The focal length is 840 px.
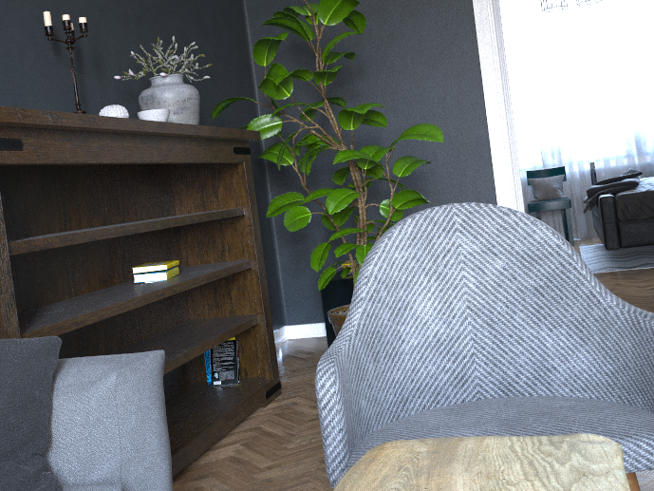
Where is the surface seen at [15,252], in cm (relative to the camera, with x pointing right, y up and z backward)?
(-78, -2, -211)

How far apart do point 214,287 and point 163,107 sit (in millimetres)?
898

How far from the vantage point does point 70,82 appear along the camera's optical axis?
3.14 metres

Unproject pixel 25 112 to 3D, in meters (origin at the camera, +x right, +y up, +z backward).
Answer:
(-0.75, 0.33, -2.07)

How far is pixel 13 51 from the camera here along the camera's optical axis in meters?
2.82

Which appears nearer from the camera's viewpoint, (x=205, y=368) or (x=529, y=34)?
(x=205, y=368)

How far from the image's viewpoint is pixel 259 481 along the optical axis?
104 inches

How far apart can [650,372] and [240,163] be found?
238 cm

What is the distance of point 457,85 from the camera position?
15.7ft

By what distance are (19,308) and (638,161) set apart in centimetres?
752

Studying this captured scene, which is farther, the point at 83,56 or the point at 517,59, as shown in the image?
the point at 517,59

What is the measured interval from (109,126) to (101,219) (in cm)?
79

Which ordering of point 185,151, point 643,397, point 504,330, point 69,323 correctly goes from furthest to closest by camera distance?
point 185,151, point 69,323, point 504,330, point 643,397

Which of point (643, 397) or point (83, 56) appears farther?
point (83, 56)

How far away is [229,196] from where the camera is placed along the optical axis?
3709mm

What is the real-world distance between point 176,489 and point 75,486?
1.21m

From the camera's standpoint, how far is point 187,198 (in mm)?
3763

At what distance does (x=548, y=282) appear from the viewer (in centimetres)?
170

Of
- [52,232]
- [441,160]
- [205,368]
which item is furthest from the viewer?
[441,160]

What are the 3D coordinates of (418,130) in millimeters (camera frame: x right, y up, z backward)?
(391, 493, -3595)

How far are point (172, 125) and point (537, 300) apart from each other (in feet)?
5.19

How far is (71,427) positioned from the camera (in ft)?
5.16

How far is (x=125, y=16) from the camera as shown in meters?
3.61
